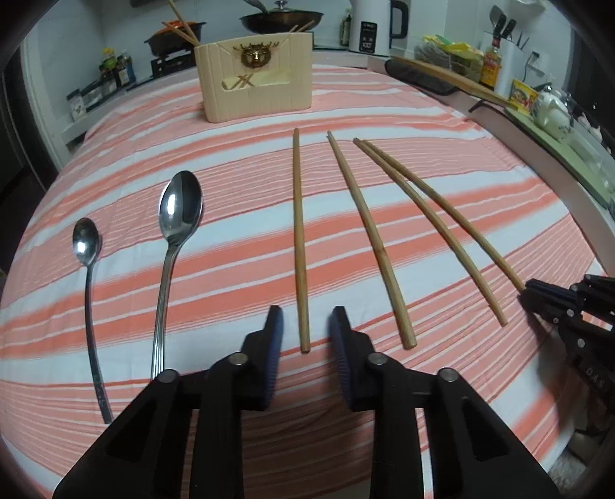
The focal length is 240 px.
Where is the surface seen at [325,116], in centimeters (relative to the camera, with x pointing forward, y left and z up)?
(28.9, -2.8, 19.0)

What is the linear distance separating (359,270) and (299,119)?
0.238m

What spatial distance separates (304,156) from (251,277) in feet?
0.462

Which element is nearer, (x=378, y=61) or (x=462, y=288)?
(x=462, y=288)

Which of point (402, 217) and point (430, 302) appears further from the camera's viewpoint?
point (402, 217)

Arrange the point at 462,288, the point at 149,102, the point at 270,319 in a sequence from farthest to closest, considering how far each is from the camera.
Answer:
the point at 149,102 → the point at 462,288 → the point at 270,319

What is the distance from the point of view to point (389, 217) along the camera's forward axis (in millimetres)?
173

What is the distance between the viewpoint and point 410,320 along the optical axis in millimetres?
124

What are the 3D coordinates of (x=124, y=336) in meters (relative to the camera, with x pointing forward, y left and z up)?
(0.114, 0.116, -0.054)

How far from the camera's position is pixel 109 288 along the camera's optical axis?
13.3 centimetres

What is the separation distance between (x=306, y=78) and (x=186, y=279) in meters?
0.304

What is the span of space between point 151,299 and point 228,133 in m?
0.225

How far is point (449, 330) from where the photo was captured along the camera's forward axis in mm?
118

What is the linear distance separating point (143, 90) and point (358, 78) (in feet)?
1.925

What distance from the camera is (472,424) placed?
4.5cm

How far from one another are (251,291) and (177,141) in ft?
0.842

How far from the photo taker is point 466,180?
8.31 inches

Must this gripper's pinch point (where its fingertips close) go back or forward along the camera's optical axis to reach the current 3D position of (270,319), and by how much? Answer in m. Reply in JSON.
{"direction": "back", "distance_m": 0.018}

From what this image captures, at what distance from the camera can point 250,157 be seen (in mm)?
224

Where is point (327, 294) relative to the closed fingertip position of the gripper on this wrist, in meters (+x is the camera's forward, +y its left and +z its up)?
(0.004, -0.013, 0.011)

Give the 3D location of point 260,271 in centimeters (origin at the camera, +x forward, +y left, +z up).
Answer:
(14.4, 2.8, -1.1)

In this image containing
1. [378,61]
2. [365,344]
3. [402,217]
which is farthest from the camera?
[378,61]

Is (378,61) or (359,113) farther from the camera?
(378,61)

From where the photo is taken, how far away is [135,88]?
455 millimetres

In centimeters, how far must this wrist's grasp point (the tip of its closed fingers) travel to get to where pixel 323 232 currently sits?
6.1

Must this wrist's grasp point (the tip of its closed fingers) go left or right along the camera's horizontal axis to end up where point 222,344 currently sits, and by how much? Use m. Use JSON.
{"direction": "left", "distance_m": 0.045}

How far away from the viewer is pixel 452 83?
0.322 meters
